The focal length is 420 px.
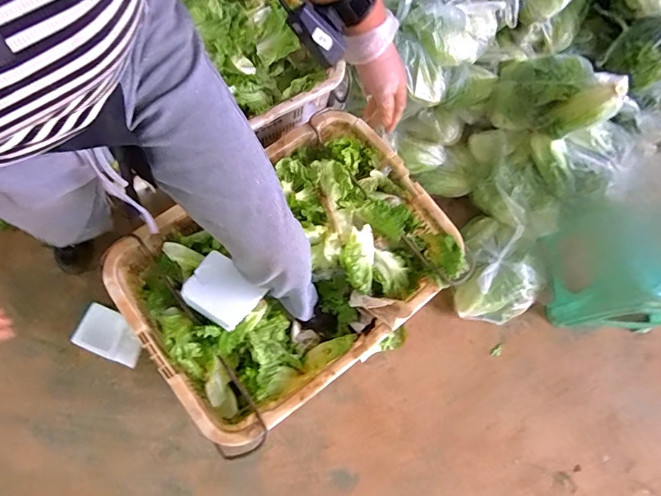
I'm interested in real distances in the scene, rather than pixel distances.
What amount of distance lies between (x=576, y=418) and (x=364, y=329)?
730 millimetres

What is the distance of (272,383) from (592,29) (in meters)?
1.34

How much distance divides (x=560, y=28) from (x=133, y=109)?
1.23 metres

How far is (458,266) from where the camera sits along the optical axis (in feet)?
2.96

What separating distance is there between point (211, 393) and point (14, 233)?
2.782 ft

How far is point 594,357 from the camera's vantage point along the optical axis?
4.192 ft

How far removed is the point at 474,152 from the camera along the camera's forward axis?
1288mm

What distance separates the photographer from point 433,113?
1.23 m

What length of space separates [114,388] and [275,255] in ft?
2.60

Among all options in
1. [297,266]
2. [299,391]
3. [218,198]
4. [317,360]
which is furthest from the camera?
[317,360]

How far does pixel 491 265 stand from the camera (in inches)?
46.27

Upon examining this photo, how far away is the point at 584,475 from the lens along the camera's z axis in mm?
1155

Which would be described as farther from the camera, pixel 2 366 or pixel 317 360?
pixel 2 366

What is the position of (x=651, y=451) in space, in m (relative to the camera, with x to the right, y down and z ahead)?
(0.848, 0.542, 1.204)

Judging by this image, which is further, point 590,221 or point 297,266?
point 590,221

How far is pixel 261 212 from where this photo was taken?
0.52 metres

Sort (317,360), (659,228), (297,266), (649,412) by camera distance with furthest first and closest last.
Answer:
(649,412), (659,228), (317,360), (297,266)

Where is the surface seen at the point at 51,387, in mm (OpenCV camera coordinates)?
(-734, 368, 1024)

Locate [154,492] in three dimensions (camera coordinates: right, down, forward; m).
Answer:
(-0.439, 0.610, 0.997)

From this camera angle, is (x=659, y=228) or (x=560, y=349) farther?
(x=560, y=349)

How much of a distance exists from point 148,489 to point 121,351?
1.139 ft

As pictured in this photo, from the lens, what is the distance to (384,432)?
1.12 metres

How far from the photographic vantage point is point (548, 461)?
1.15 meters
